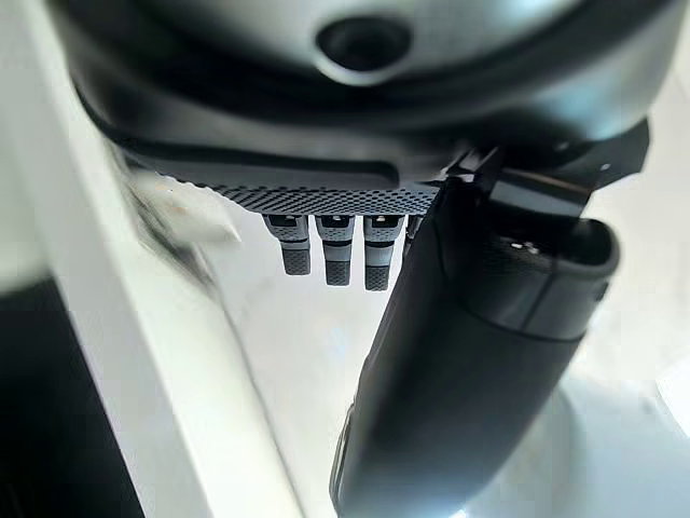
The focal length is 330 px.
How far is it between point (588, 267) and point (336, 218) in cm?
11.2

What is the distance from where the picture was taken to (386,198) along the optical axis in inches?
3.67

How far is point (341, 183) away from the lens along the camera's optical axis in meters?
0.06

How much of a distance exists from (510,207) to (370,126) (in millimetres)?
25

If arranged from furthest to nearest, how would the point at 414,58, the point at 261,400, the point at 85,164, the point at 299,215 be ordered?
1. the point at 261,400
2. the point at 85,164
3. the point at 299,215
4. the point at 414,58

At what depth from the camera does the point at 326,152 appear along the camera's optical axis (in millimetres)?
54

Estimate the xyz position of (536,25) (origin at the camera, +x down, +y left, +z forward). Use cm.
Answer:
(-2.9, -2.1, 3.9)

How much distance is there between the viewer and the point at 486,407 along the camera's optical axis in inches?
2.27

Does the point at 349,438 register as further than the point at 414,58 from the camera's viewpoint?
Yes

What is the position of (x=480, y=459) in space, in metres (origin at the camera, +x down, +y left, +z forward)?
(0.036, -0.023, 0.064)

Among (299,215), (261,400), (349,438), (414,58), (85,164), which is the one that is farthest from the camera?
(261,400)

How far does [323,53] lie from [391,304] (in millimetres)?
42

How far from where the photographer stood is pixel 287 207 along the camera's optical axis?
0.10 meters

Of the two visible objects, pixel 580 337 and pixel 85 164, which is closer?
pixel 580 337

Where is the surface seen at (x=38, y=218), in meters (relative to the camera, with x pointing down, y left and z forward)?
(-0.032, 0.190, 0.190)

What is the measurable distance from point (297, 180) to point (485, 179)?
0.04m

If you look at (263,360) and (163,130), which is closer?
(163,130)

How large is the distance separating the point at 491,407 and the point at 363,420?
2.7 centimetres

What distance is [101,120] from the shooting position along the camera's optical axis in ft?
0.17

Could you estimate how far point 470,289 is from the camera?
1.97 inches

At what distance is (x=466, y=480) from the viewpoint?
0.222 feet

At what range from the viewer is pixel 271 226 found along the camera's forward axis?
0.14 m
